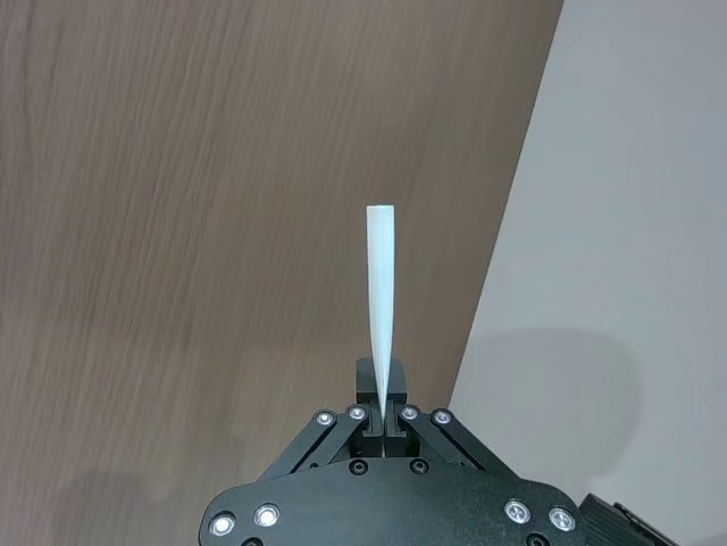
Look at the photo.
Operator: distance the spot at column 46, row 346 and the white straw seen at column 378, row 296
Tell me briefly.
Robot: Looks like 18.2 centimetres.
Operator: Estimate depth: the white straw seen at column 378, row 296. Tell me briefly.
Robot: About 15.7 centimetres.
Operator: From the camera, how far is the spot at column 563, row 96? Tell me briefly.
Robot: Its depth is about 65.8 centimetres.
Operator: Depth comparison between the spot at column 22, row 357 and the spot at column 562, row 50: which is farther? Tell me briefly.
Robot: The spot at column 562, row 50.
Operator: depth check: the spot at column 282, row 187 vs the spot at column 98, row 52, which is farther
Tell me briefly.
Robot: The spot at column 282, row 187 is the farther one.
Operator: please estimate depth for the spot at column 33, row 424
Tell me briefly.
Robot: The depth is 23.1 centimetres.
